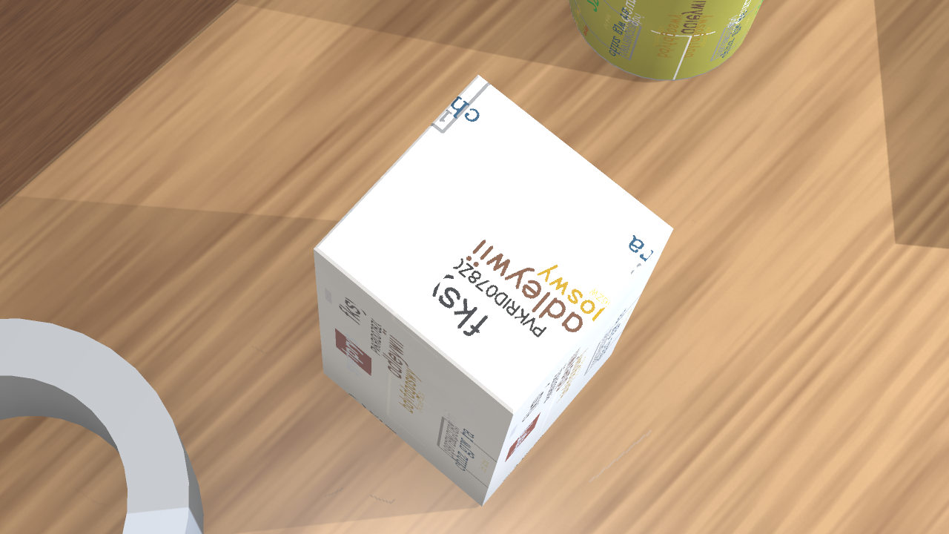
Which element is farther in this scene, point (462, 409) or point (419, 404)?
point (419, 404)

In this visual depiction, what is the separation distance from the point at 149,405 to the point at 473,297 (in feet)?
0.381

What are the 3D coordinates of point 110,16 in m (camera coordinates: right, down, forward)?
(-0.303, -0.209, 1.409)

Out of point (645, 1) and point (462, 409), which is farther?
point (645, 1)

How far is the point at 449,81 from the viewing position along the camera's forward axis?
1.922 feet

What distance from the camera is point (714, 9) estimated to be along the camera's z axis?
0.539 meters

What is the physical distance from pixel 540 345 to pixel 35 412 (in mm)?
189

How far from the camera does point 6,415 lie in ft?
1.752

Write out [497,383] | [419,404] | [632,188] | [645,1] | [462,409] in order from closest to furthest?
1. [497,383]
2. [462,409]
3. [419,404]
4. [645,1]
5. [632,188]

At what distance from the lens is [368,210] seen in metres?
0.440

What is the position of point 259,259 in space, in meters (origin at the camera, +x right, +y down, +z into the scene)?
(-0.071, -0.002, 0.560)

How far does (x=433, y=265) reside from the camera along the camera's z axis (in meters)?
0.436

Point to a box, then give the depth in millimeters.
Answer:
(480, 286), 435 millimeters

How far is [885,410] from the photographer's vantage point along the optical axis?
0.557 metres

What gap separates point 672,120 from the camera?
0.586 m

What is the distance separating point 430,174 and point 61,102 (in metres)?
0.998

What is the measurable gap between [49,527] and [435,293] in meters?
0.171

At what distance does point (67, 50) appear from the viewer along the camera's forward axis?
1396mm
